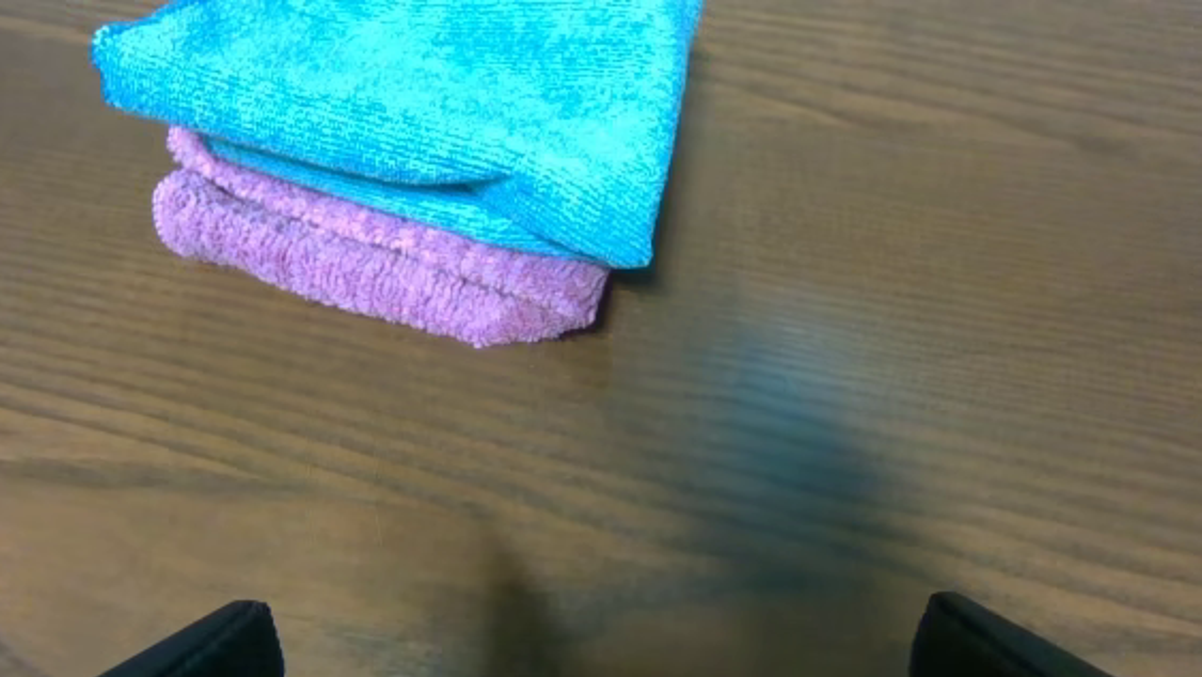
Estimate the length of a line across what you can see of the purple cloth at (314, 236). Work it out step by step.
Actual size ≈ 14.5 cm
Endpoints: (159, 185), (585, 325)
Size in pixels = √((585 - 159)² + (325 - 185)²) = 448 px
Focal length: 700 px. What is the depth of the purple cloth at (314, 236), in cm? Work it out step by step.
Distance from the camera = focal length · actual size / size in pixels = 700 · 14.5 / 448 = 22.7 cm
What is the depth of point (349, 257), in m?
0.22
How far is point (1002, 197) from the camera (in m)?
0.25
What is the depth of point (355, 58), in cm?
20.3
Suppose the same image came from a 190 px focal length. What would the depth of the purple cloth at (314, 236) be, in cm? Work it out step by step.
Distance from the camera = focal length · actual size / size in pixels = 190 · 14.5 / 448 = 6.1 cm
